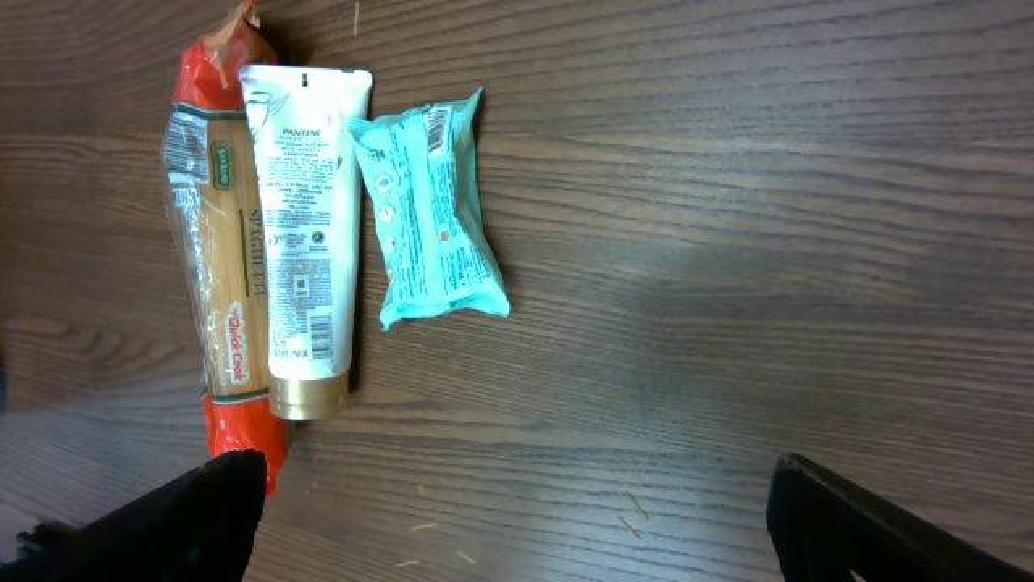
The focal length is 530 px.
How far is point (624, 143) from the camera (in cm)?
27.8
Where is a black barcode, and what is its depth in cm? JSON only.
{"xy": [188, 128], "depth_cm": 30.5}
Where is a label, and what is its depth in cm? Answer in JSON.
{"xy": [235, 314], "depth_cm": 32.2}
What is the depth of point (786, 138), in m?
0.251
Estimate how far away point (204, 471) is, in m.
0.081
